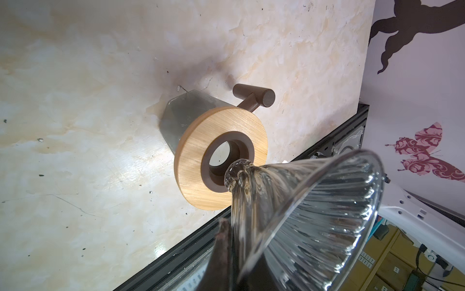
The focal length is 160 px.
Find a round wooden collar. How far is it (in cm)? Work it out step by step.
Position in the image: (228, 123)
Edge pixels: (184, 196), (252, 113)
Span in pixels = √((252 - 184)² + (196 - 113)²) = 107 px
Actual span ≈ 9.4 cm
Depth = focal length × actual span / span in pixels = 160 × 9.4 / 107 = 14.1 cm
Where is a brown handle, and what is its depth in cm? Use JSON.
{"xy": [257, 96], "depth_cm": 18.3}
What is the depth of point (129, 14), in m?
0.167
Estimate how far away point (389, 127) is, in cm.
54.2
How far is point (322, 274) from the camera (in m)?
0.112
